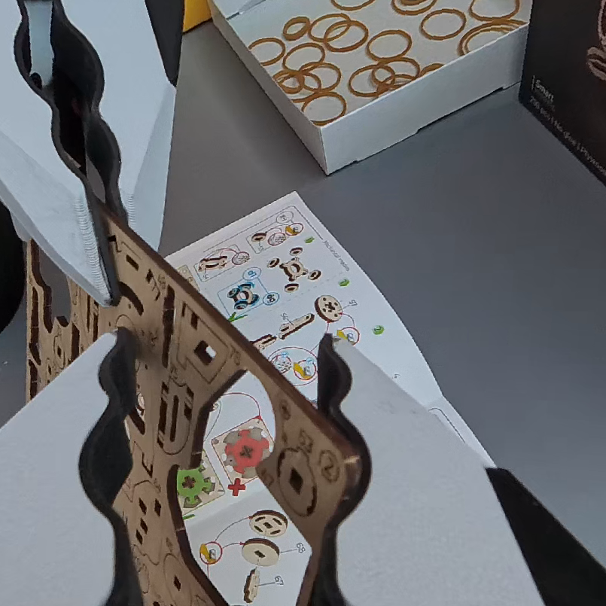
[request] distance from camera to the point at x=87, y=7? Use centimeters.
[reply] 17.7 centimetres
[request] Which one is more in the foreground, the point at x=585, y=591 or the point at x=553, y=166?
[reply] the point at x=585, y=591
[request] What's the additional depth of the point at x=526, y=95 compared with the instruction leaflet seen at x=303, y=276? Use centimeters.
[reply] 5.3 centimetres
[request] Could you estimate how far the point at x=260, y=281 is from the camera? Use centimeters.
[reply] 31.5 centimetres
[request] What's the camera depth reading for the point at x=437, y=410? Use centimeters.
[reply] 26.8 centimetres
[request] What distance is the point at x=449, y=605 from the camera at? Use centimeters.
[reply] 6.9 centimetres
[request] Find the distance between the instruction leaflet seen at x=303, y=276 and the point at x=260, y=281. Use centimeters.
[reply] 2.3 centimetres
